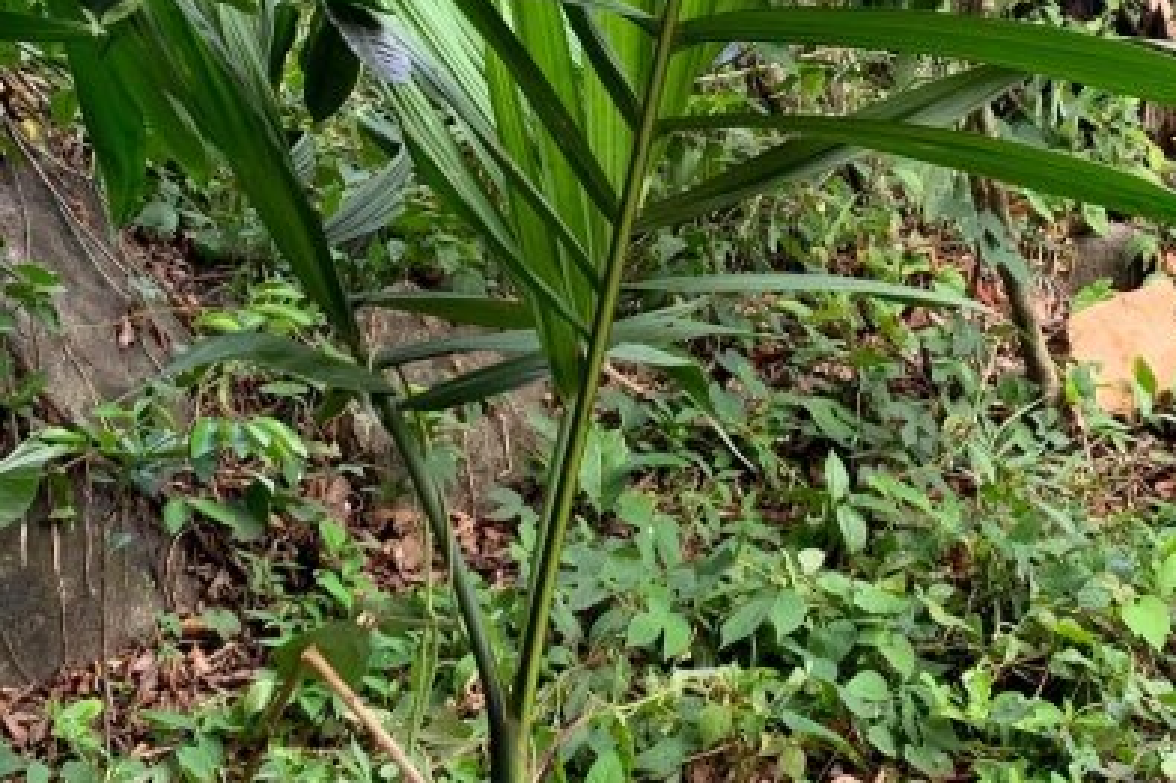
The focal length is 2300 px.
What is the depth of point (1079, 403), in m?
3.68
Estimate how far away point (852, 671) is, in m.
2.95
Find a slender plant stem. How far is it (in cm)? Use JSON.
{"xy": [468, 611], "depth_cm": 154.9}
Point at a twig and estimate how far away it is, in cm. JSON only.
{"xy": [400, 760], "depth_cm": 144.9}
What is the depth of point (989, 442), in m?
3.56
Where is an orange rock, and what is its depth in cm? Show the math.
Position in the image: (1129, 343)
Edges: (1097, 394), (1174, 284)
Size in the image = sqrt((1174 - 1097)^2 + (394 - 284)^2) = 134 px
Real size: about 23.0 cm
Distance = focal length * real size / size in the image = 2300 * 23.0 / 134 = 394.8 cm
